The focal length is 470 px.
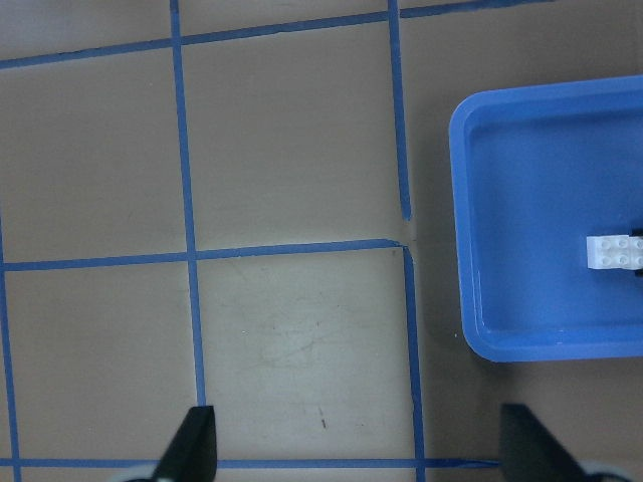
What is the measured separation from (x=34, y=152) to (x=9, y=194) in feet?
0.196

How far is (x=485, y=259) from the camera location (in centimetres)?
48.5

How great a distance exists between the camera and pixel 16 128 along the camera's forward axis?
1.811 ft

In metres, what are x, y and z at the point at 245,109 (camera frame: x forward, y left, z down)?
(0.517, 0.087, -0.148)

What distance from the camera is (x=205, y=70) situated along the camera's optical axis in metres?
0.522

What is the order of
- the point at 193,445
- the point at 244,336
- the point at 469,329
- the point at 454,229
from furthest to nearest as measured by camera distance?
the point at 244,336 > the point at 454,229 > the point at 469,329 > the point at 193,445

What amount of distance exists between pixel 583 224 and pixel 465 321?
158 millimetres

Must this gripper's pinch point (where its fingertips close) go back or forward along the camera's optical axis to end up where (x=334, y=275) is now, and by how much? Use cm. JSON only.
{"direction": "forward", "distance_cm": 34.8}

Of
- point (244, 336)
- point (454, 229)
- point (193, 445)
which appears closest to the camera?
point (193, 445)

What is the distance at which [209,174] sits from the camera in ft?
1.719

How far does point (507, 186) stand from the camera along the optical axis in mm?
481

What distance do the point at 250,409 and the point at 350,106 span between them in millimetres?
352

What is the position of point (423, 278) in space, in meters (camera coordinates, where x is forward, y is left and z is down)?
(0.496, -0.106, 0.038)

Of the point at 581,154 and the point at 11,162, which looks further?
the point at 11,162

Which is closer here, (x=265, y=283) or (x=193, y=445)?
(x=193, y=445)

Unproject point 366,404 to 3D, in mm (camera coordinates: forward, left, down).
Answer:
(506, -46, 175)

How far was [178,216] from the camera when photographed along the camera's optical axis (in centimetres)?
53.0

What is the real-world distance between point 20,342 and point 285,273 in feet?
1.101

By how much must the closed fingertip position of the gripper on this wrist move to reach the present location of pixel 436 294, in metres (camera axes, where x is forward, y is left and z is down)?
(0.335, -0.107, -0.003)

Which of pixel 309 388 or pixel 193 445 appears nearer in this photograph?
pixel 193 445

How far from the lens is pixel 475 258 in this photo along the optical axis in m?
0.484

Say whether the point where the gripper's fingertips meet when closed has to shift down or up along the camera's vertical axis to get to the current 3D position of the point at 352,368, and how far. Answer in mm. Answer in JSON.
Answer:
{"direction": "down", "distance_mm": 79}

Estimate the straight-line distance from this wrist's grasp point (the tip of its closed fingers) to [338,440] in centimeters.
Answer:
38.5

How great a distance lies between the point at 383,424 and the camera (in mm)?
504

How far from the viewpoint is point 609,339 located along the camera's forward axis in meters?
0.450

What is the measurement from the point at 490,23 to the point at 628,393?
40.5 centimetres
